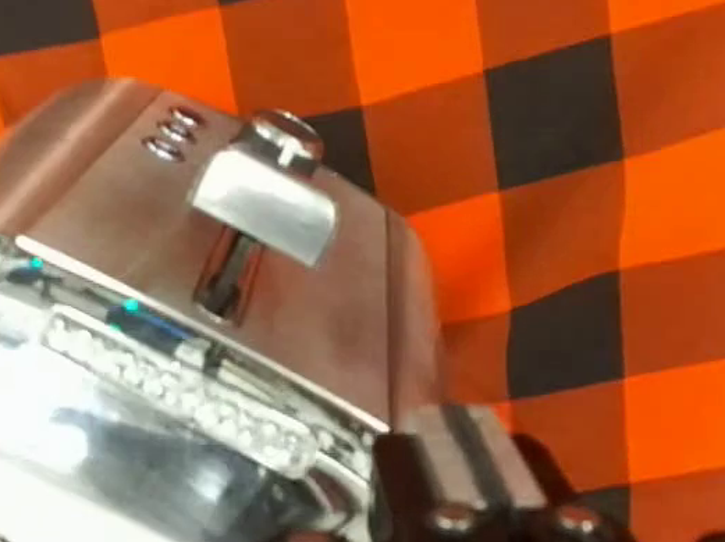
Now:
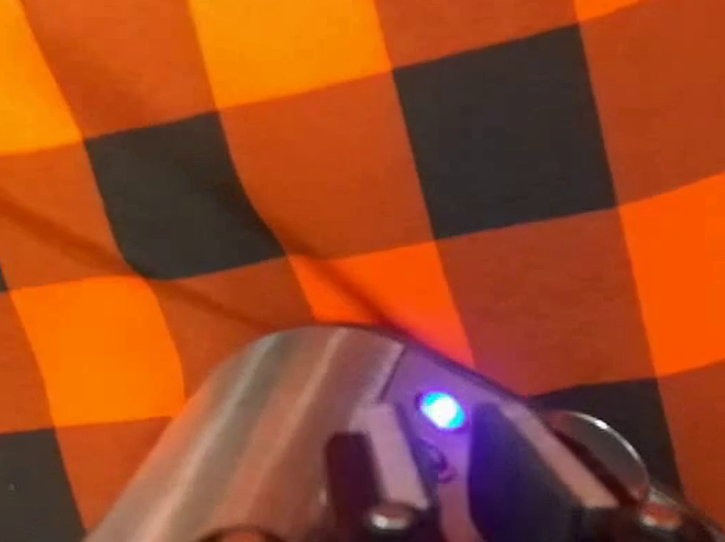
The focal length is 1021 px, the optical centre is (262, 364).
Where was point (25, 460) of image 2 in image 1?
out of view
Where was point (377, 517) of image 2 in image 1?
on the gripper
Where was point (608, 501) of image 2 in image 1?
on the gripper
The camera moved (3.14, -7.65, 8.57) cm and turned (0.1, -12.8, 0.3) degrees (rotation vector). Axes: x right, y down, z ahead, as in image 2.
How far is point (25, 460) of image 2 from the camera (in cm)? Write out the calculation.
Match in image 1: out of view, so can't triangulate
Depth ≈ 31.0 cm
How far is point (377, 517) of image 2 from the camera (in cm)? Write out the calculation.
Match in image 1: it moves with the camera, so can't triangulate
Depth ≈ 12.9 cm
